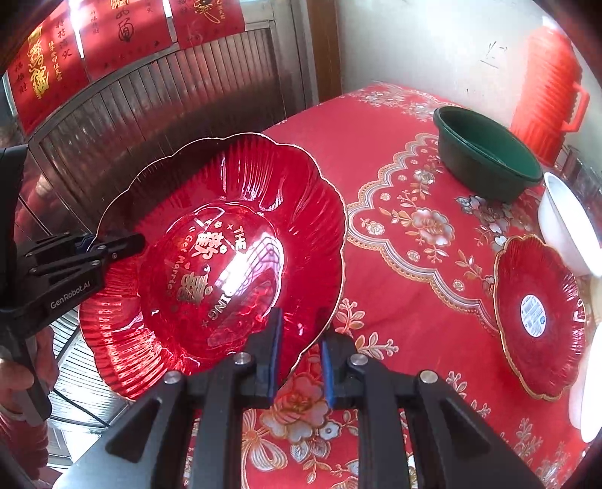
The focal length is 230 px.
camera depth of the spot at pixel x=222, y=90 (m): 0.428
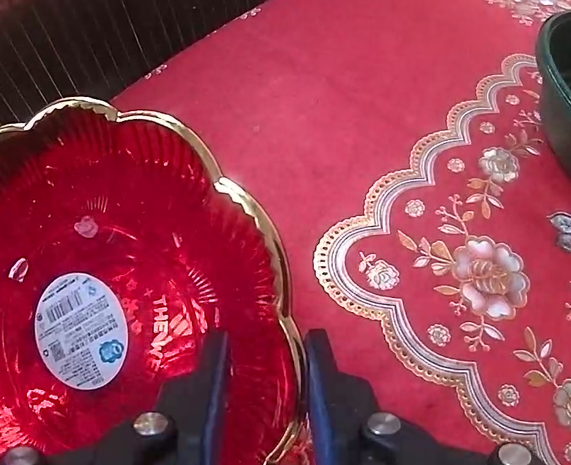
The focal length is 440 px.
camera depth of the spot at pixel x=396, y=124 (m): 0.279
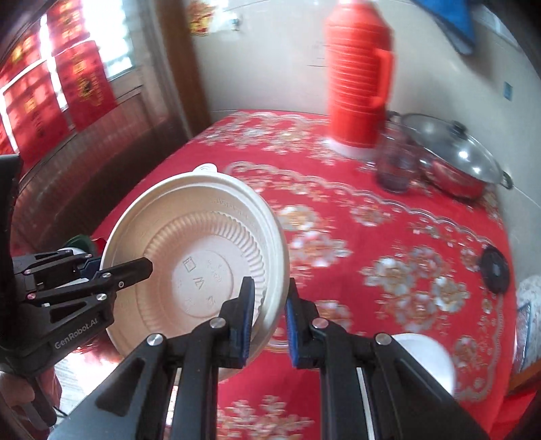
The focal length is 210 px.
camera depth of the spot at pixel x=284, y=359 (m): 0.186
